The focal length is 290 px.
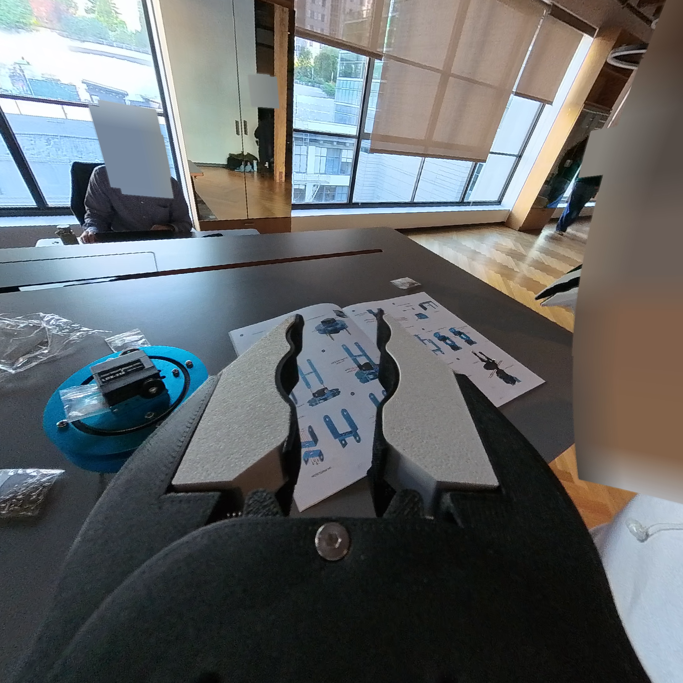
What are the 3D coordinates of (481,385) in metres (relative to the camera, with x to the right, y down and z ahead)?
(0.208, 0.066, 0.426)

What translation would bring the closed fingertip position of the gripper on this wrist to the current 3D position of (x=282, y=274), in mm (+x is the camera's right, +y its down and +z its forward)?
(-126, -130, 460)

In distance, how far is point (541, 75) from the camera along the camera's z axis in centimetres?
424.1

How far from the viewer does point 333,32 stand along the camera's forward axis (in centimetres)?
278.4

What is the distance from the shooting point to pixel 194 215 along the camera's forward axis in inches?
108.66

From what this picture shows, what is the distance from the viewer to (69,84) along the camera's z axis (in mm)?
2301

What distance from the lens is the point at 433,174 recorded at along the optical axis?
4.580 m

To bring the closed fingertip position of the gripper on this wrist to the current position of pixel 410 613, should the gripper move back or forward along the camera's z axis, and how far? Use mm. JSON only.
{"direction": "back", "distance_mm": 111}

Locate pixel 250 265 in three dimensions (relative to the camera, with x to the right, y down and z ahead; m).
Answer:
(-0.201, -0.169, 0.636)

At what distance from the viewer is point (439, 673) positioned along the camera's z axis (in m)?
0.038

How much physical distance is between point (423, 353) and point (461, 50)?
199.88 inches

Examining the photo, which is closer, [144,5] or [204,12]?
[204,12]

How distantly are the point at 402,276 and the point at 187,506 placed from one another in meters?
0.675

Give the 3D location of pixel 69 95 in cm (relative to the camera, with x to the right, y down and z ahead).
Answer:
(-221.8, -200.9, 233.7)

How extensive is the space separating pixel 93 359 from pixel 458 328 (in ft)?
1.857

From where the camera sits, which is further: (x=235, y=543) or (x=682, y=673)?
(x=682, y=673)

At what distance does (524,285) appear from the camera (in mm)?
3650

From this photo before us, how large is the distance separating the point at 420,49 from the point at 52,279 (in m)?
4.449

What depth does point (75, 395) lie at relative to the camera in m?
0.232

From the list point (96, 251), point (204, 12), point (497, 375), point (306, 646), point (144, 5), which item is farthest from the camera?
point (144, 5)

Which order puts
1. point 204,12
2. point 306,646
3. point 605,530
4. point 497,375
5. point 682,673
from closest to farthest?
point 306,646 → point 682,673 → point 605,530 → point 497,375 → point 204,12

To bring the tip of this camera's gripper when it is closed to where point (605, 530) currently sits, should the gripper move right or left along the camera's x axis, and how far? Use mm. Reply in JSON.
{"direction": "right", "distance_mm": 286}

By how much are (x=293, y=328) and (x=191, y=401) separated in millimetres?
49

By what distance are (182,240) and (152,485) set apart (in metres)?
0.743

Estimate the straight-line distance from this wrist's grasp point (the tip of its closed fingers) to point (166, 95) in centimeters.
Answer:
354.7

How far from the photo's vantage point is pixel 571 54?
4.241 meters

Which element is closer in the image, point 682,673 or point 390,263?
point 682,673
